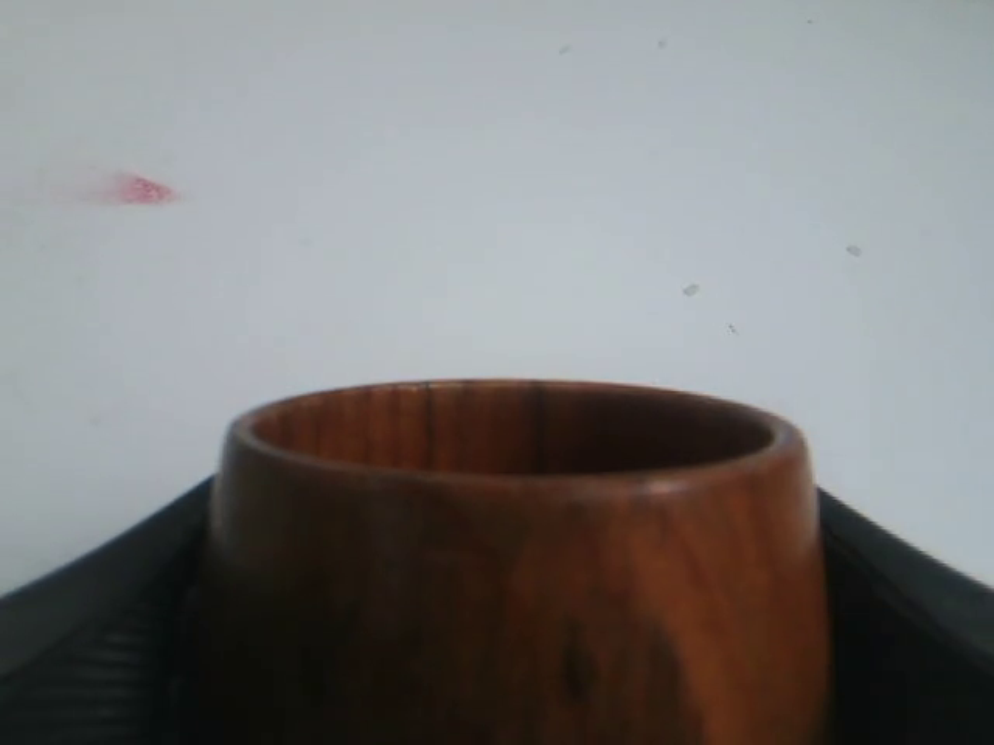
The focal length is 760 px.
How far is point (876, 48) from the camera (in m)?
0.361
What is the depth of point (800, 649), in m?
0.081
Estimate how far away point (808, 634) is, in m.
0.083
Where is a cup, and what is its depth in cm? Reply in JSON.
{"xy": [513, 544], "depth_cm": 6.7}
